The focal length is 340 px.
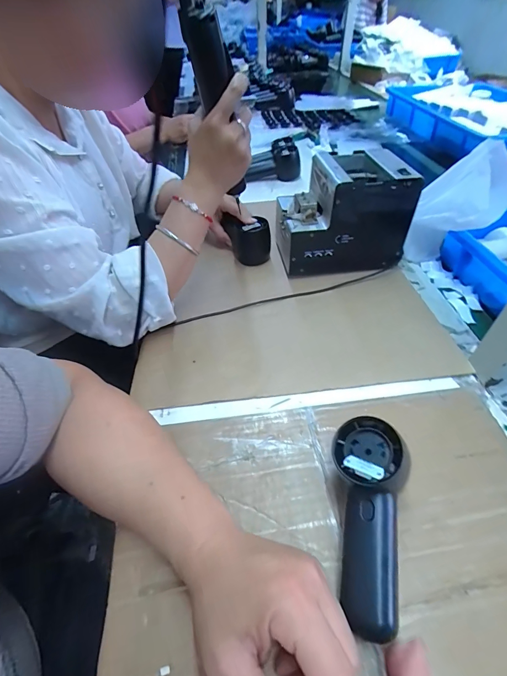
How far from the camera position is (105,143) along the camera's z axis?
598 millimetres

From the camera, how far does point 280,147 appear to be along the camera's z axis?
83.9 cm

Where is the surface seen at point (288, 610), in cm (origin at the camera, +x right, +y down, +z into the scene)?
(1.9, 15.2, 18.8)

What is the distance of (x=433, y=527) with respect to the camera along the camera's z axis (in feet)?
0.947

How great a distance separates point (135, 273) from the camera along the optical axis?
39.1 centimetres

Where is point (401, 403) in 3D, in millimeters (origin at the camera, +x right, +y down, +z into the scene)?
(165, 73, 374)

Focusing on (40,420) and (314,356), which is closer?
(40,420)

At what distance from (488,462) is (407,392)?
3.86 inches

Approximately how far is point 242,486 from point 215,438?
0.059m

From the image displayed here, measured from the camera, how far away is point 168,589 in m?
0.266

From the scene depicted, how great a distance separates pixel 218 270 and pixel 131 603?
459mm

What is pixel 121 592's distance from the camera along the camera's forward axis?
264 millimetres

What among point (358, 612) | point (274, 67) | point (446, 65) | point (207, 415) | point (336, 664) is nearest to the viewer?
point (336, 664)

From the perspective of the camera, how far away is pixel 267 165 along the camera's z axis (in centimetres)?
82.5

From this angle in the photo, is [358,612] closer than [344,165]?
Yes

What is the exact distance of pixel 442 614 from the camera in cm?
25.0

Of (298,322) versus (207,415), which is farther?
(298,322)

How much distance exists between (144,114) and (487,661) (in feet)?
4.027

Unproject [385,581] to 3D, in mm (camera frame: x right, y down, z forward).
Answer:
(94, 175, 240)

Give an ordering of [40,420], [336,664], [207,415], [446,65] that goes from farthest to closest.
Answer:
1. [446,65]
2. [207,415]
3. [40,420]
4. [336,664]

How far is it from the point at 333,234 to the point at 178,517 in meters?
0.415

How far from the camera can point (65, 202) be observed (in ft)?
1.259

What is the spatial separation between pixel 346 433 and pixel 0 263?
0.390 meters
